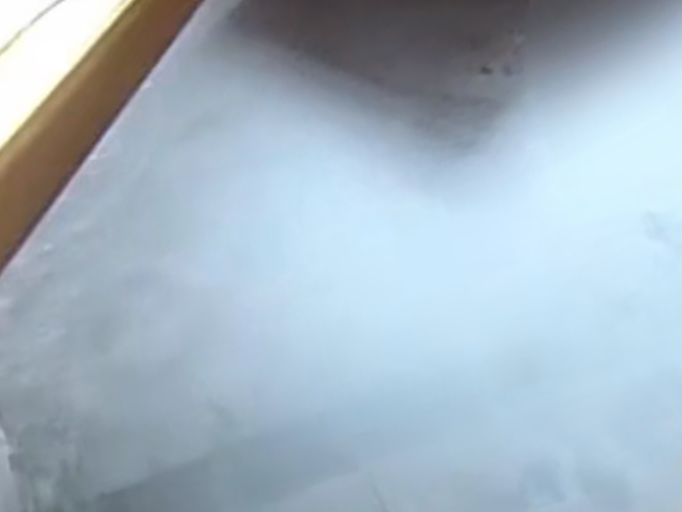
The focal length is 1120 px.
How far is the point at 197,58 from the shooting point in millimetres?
1007

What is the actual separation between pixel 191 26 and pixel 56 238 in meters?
0.259

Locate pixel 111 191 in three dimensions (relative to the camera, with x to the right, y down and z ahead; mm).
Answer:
(-192, -54, 933)

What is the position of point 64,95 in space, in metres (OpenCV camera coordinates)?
(-0.255, -0.149, 1.027)

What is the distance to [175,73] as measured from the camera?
0.996 meters

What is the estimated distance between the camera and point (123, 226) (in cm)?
92.0

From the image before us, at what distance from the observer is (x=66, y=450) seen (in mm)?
788

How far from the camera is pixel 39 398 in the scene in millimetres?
803

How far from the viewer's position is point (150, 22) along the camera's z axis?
3.504ft

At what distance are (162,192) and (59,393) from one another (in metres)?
0.207

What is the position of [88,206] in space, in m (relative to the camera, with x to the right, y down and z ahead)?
(-0.210, -0.041, 0.927)

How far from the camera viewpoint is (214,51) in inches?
39.77

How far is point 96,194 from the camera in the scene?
3.055 ft

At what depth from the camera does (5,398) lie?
2.649ft
